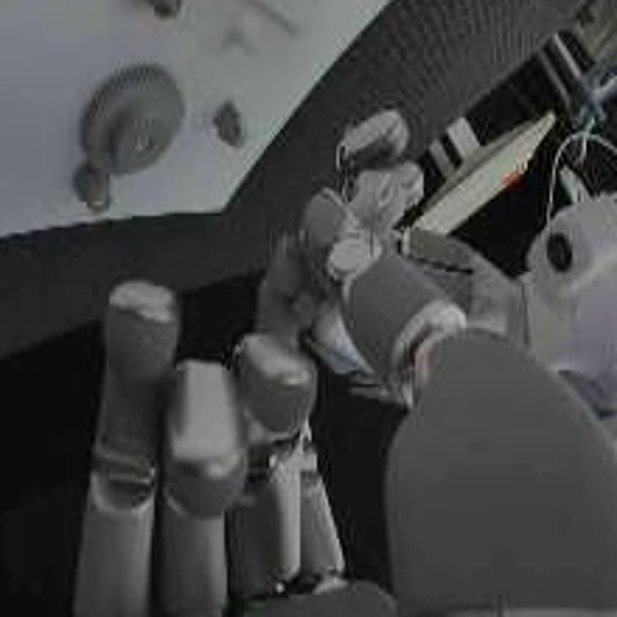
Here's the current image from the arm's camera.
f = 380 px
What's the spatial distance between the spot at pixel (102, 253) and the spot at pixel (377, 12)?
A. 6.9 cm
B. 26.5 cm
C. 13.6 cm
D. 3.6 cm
B
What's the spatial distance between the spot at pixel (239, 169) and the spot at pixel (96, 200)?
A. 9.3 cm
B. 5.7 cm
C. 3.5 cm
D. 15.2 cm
D
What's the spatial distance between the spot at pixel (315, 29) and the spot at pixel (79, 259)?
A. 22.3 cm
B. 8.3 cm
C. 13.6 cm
A
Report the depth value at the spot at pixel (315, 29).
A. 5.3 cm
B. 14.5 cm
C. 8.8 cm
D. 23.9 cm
D
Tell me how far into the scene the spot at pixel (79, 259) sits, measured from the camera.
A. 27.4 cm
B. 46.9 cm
A
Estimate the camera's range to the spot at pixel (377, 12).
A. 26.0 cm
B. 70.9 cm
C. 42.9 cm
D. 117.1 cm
A
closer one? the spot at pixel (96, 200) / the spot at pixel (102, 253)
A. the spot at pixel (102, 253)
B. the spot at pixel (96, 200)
B
